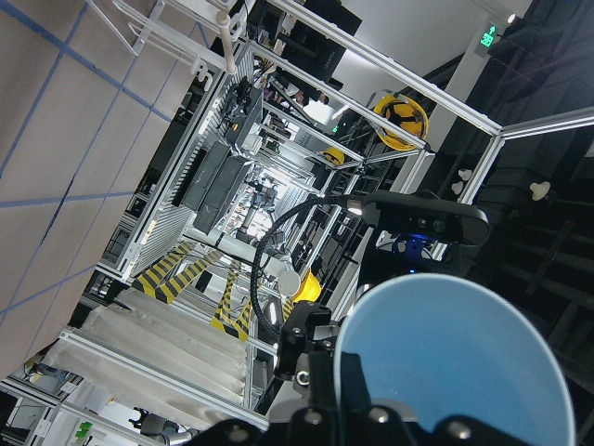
Operator: camera distance: point (x=216, y=216) less than point (x=34, y=143)? Yes or no?
Robot: no
Operator: camera to point (x=98, y=238) distance pls
In centimetres, please.
Robot: The camera sees point (x=98, y=238) at a depth of 117 cm.
Operator: Which object lies further away from the lens, point (x=100, y=217) or point (x=117, y=276)?
Robot: Of point (x=100, y=217) and point (x=117, y=276), the more distant from the viewpoint is point (x=117, y=276).
Operator: distance from camera to point (x=86, y=267) (centimetres)?
Robot: The camera sees point (x=86, y=267) at a depth of 120 cm.
Operator: Looking at this photo, what's the depth of point (x=247, y=50) (centimetres)?
Robot: Point (x=247, y=50) sits 185 cm from the camera.
